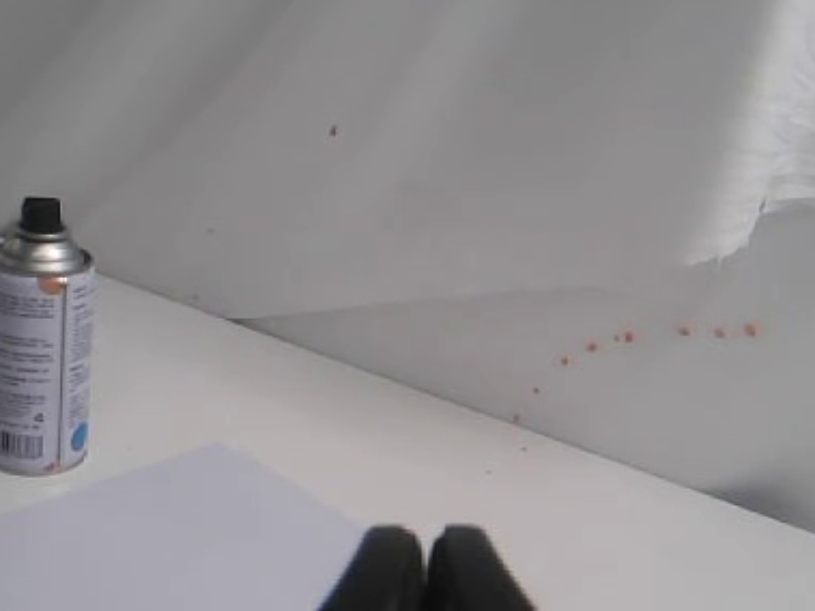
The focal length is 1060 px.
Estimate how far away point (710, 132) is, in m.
0.632
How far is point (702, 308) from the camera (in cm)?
70.6
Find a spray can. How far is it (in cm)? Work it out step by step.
Pixel: (39, 276)
Edge pixels: (37, 474), (40, 199)
Size in the image = sqrt((40 - 37)^2 + (474 - 199)^2) = 275 px
Physical size ≈ 16.3 cm
Depth = focal length * physical size / size in the image = 1060 * 16.3 / 275 = 62.8 cm
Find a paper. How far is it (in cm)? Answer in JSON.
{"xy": [155, 588], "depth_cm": 55.0}
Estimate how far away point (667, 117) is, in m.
0.651
